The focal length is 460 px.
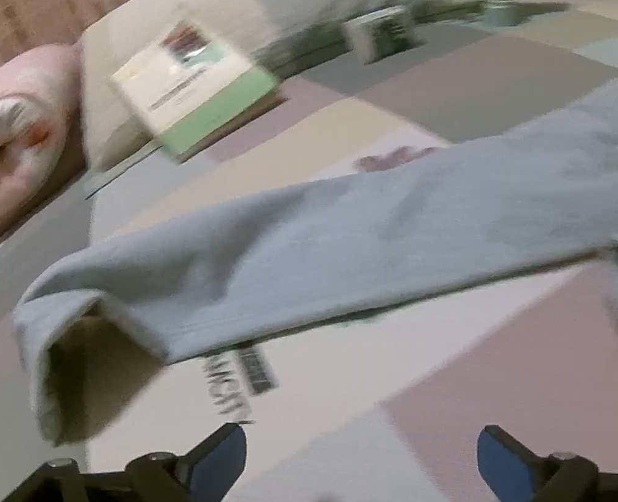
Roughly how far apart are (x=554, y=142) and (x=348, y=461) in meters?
0.243

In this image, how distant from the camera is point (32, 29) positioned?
1729mm

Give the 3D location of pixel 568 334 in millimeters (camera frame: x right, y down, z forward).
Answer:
(125, 38, 194)

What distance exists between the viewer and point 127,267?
0.950 ft

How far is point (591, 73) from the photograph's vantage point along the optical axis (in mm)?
389

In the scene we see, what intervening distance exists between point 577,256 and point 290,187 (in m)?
0.201

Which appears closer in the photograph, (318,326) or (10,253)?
(318,326)

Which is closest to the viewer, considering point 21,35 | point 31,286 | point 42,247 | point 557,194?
point 557,194

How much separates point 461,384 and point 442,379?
1.0 centimetres

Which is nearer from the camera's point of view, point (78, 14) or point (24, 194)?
point (24, 194)

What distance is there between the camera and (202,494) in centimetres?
10.6

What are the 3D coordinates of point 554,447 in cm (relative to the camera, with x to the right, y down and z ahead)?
(10.1, 7.9, 15.7)

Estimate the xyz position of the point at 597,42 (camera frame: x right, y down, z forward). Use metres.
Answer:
(0.343, -0.278, 0.447)

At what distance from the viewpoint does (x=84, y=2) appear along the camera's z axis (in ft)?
5.864

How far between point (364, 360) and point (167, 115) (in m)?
0.485

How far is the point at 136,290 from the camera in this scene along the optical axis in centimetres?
29.4

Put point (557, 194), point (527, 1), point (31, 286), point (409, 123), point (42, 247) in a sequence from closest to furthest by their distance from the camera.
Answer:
point (557, 194) → point (31, 286) → point (409, 123) → point (42, 247) → point (527, 1)

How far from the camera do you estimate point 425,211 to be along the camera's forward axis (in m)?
0.283

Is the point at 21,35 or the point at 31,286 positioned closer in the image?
the point at 31,286

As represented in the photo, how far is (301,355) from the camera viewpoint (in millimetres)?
253

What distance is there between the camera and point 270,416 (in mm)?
228

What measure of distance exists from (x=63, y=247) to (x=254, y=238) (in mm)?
354

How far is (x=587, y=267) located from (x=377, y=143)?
0.231m
